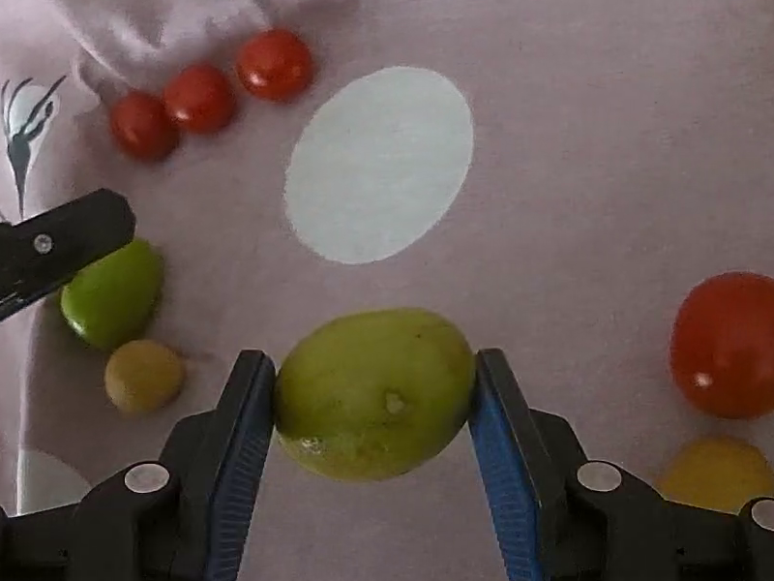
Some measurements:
### In this wrist photo, which way must the tomato at (743, 341) be shifted sideways to sit at the horizontal centre?
A. right
B. left
B. left

### Given that the green fruit at (372, 393) won't move, must the tomato at (743, 341) go left or right to reach it?
A. right
B. left
B. left

### Looking at this image, is the green fruit at (372, 393) too wide for a gripper whose fingers open to 6 cm?
A. No
B. Yes
A. No

